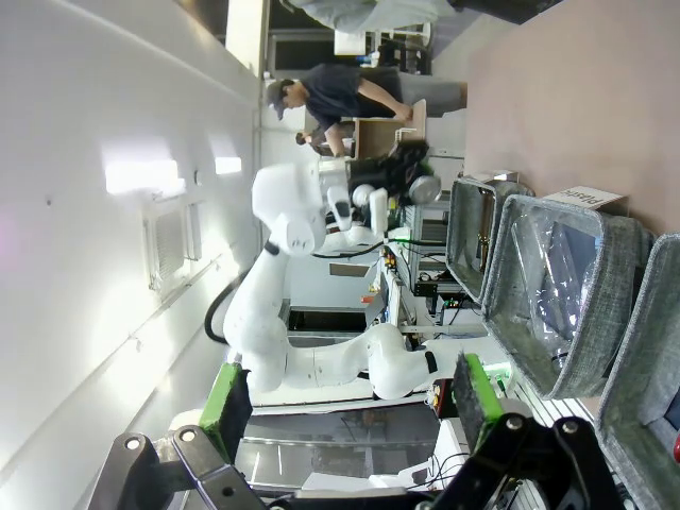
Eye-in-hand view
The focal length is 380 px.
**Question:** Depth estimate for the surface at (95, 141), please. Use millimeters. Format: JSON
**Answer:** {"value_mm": 1832}

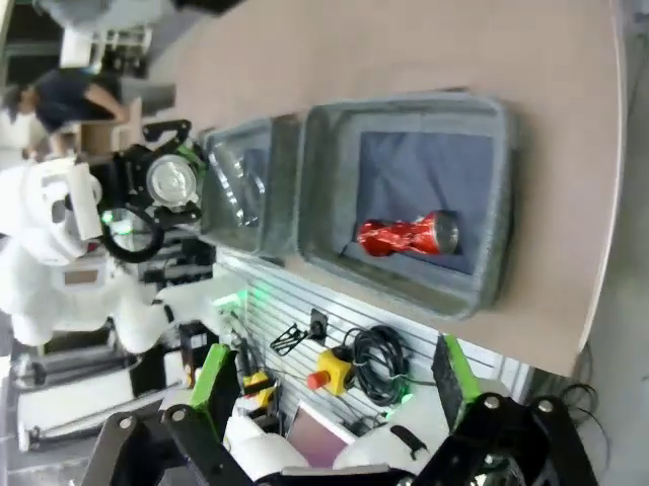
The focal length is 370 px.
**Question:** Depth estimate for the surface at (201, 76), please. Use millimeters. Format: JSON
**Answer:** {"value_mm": 938}

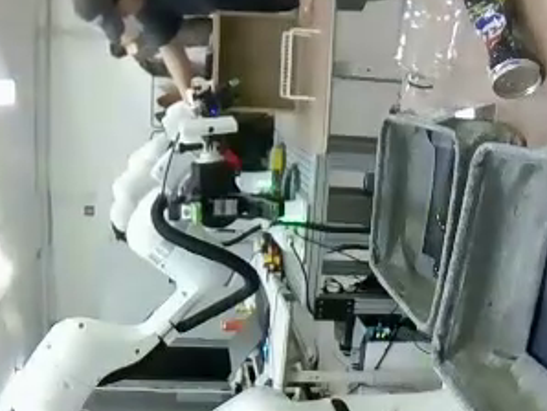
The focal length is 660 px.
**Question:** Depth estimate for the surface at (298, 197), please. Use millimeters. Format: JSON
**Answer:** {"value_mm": 2410}

